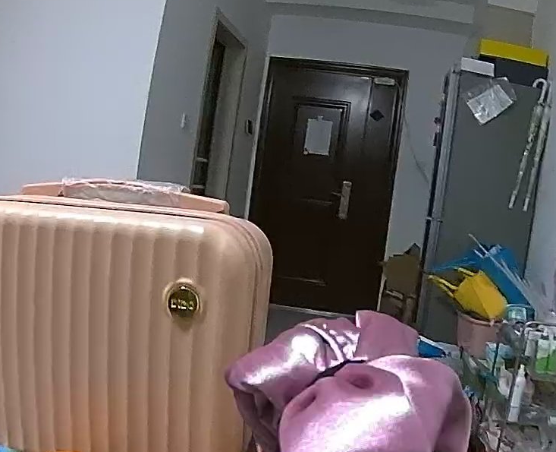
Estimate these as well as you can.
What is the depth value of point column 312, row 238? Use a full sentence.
Judging by eye, point column 312, row 238 is 4.81 meters from the camera.

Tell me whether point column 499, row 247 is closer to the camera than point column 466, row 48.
Yes

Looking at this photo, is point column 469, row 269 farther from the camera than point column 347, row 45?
No

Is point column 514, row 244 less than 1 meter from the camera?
No

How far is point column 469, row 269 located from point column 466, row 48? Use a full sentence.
As the crow flies, point column 469, row 269 to point column 466, row 48 is 2.37 meters.

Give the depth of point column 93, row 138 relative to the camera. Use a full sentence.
The range from the camera to point column 93, row 138 is 2.72 meters.

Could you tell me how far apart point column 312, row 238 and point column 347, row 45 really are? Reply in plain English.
Straight-line distance, point column 312, row 238 to point column 347, row 45: 1.68 meters.

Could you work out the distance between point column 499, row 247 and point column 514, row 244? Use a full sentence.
In the real scene, point column 499, row 247 and point column 514, row 244 are separated by 0.32 meters, point to point.

